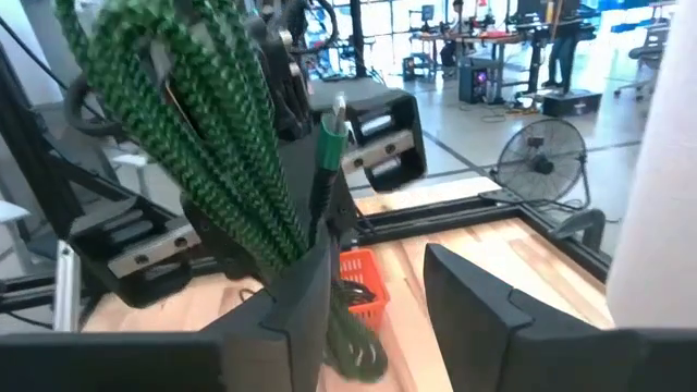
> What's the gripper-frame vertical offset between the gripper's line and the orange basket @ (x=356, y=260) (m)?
Down by 0.206 meters.
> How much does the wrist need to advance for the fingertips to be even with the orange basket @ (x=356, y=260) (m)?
0.347 meters.
